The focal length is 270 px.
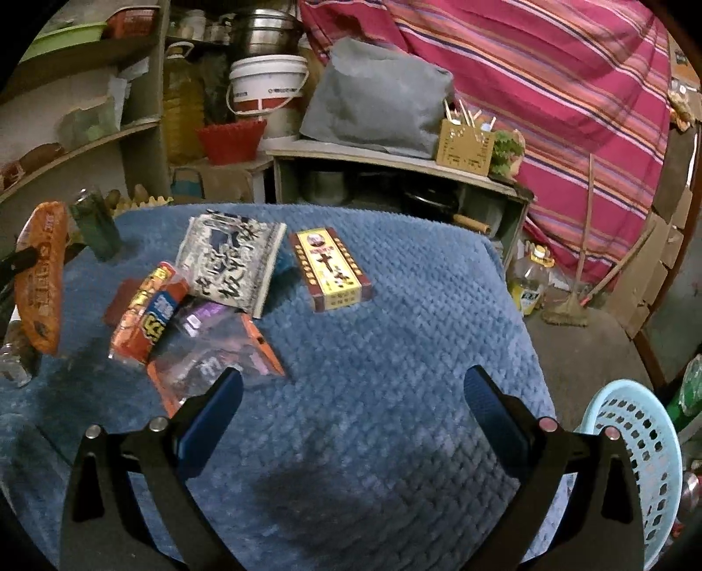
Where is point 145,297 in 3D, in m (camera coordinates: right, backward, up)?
(-0.188, -0.193, -0.008)

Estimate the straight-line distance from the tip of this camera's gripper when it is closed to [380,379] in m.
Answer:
0.083

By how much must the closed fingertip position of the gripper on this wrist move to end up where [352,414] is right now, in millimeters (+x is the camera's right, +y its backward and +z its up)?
(-1, -48, -53)

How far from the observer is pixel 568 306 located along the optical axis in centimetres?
101.1

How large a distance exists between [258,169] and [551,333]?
1.307 m

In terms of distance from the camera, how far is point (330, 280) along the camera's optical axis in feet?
0.876

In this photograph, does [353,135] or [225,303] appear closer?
[225,303]

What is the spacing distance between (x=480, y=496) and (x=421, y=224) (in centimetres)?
37.2

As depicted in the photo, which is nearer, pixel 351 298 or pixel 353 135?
pixel 351 298

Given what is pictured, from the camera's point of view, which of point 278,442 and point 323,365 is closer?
point 278,442

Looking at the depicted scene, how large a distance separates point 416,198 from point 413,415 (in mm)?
677

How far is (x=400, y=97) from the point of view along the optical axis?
61.1cm

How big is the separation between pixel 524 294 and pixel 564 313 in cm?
36.7

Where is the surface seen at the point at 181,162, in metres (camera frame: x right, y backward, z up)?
(-0.603, -0.739, 0.444)

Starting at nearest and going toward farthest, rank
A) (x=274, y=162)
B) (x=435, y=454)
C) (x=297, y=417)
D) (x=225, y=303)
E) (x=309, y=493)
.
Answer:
(x=309, y=493) < (x=435, y=454) < (x=297, y=417) < (x=225, y=303) < (x=274, y=162)

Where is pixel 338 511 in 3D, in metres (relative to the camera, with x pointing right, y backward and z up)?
(-0.008, -0.120, -0.133)

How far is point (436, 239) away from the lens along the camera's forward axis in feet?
1.238

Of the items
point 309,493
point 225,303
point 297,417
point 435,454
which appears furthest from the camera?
point 225,303

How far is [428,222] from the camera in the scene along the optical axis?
42.2 centimetres

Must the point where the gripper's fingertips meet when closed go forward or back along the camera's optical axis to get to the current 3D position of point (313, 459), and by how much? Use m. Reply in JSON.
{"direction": "forward", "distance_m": 0.020}

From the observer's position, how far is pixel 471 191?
0.770 metres

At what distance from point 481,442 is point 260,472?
0.504 feet

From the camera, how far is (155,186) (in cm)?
67.2

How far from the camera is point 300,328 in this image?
0.795 ft

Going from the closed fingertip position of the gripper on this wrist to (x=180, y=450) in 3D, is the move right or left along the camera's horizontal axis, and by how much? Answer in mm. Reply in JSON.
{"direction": "left", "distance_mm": 50}

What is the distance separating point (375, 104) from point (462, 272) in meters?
0.613

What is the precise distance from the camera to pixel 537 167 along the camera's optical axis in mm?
873
